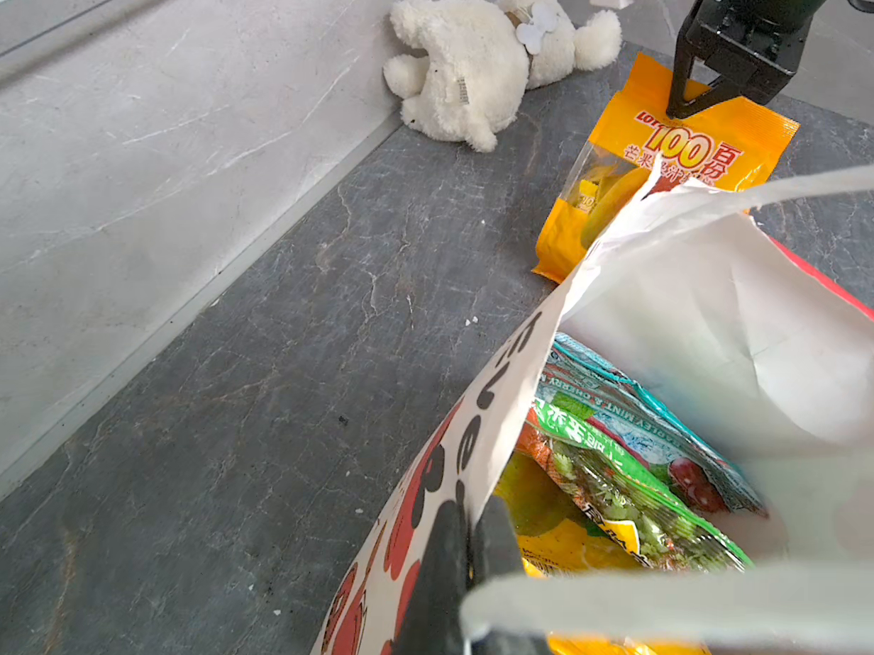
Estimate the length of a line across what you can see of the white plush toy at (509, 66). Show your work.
Real size ≈ 28.5 cm
Edges: (387, 82), (619, 52)
Size in pixels = √((619 - 387)² + (82 - 52)²) = 234 px
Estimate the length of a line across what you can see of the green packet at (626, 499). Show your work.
Real size ≈ 3.3 cm
Edges: (602, 528), (650, 473)
Size in pixels = √((650 - 602)² + (528 - 473)²) = 73 px
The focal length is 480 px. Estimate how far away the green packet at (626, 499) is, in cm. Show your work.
Depth = focal length · real size / size in pixels = 480 · 3.3 / 73 = 21.7 cm
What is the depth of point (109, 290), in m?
0.391
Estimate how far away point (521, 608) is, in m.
0.064
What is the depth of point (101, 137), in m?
0.341
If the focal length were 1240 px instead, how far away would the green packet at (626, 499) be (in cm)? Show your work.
Depth = focal length · real size / size in pixels = 1240 · 3.3 / 73 = 56.1 cm
